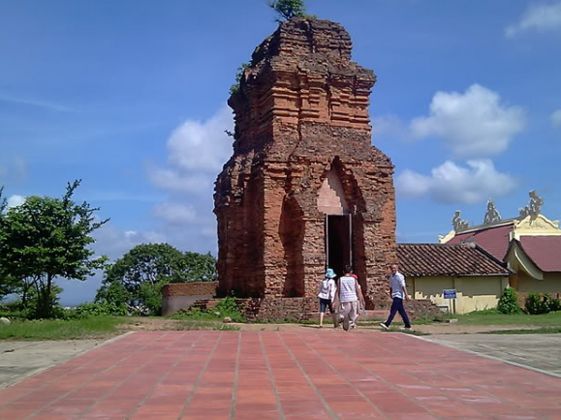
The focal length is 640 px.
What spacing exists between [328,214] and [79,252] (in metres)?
7.05

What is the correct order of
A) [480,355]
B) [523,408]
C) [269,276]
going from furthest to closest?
[269,276] → [480,355] → [523,408]

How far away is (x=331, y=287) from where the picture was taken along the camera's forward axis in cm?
1437

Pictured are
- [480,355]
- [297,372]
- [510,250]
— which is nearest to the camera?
[297,372]

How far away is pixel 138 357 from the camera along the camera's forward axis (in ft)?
26.4

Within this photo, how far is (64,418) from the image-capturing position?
4.74 metres

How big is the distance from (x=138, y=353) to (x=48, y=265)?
8575 millimetres

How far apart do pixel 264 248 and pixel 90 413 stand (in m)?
13.1

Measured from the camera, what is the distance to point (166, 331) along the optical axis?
12.5m

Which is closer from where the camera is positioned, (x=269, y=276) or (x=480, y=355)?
(x=480, y=355)

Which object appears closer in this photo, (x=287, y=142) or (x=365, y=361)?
(x=365, y=361)

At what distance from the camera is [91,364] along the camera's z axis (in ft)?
24.4

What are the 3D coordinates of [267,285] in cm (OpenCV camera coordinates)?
(-35, 211, 1783)

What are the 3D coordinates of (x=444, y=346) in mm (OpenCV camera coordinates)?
(2316, 1939, 9133)

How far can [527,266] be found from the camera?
26.2 meters

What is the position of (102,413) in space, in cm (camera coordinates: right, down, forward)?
(-136, 156, 488)

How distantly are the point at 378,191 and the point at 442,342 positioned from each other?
31.7ft

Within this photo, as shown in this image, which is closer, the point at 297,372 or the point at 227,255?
the point at 297,372

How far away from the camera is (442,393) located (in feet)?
18.5

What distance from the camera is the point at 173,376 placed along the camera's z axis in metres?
6.53

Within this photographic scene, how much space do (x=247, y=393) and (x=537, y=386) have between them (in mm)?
2670

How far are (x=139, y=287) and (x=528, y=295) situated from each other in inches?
878

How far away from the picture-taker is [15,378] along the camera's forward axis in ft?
21.1
